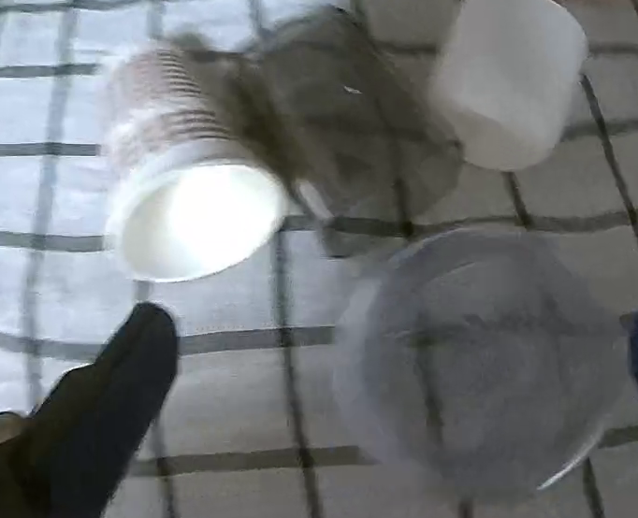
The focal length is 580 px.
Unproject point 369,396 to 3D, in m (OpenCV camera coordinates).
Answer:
(0.010, 0.030, 0.120)

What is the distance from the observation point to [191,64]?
9.65 inches

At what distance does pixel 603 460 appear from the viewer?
0.216 m

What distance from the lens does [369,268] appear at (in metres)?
0.251

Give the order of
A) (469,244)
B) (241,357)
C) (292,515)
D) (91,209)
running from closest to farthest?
(469,244)
(292,515)
(241,357)
(91,209)

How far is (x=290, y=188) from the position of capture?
0.821 ft

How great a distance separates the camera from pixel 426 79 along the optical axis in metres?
0.282

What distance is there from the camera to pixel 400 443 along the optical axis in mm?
116

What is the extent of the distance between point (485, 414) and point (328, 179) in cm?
13.0

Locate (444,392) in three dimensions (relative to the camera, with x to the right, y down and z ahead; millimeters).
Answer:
(26, 29, 119)

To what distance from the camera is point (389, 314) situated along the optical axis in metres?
0.124

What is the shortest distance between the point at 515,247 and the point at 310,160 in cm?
11.9

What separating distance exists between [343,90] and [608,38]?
180 millimetres

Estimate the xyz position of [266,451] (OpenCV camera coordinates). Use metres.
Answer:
(-0.023, 0.080, 0.229)

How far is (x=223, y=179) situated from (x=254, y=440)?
10.7 centimetres

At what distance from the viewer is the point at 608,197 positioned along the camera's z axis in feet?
0.840

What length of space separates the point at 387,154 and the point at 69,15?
23.3cm

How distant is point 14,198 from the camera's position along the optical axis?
0.890 ft

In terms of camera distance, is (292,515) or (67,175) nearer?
(292,515)

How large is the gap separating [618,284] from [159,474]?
8.70 inches

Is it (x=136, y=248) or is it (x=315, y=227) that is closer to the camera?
(x=136, y=248)

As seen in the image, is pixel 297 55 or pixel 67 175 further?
pixel 67 175

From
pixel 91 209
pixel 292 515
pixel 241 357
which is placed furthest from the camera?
pixel 91 209
